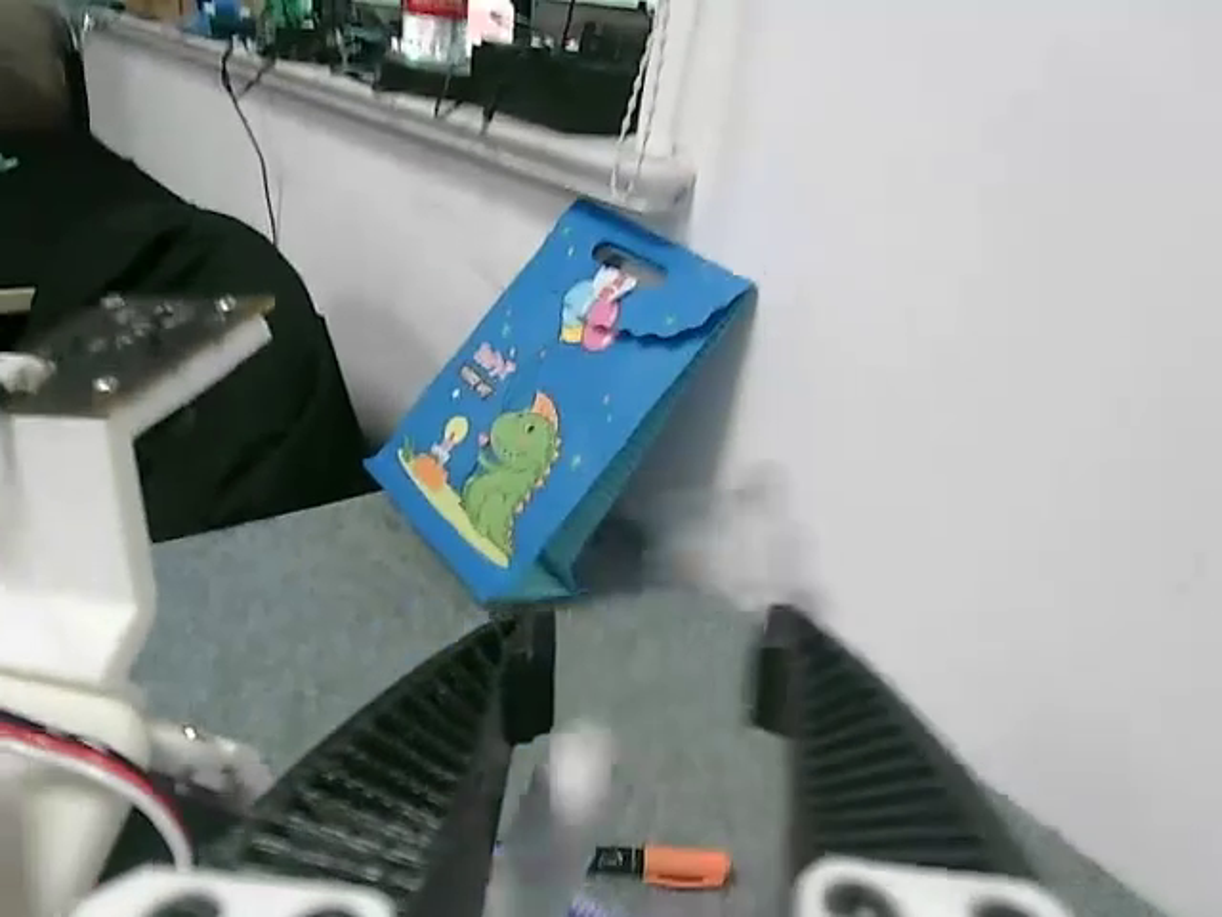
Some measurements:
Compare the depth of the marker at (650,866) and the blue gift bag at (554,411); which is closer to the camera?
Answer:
It's the marker.
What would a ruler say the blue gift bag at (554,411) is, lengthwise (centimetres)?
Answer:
It's 27.9 centimetres long.
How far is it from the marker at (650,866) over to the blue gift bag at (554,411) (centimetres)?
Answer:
30.3 centimetres
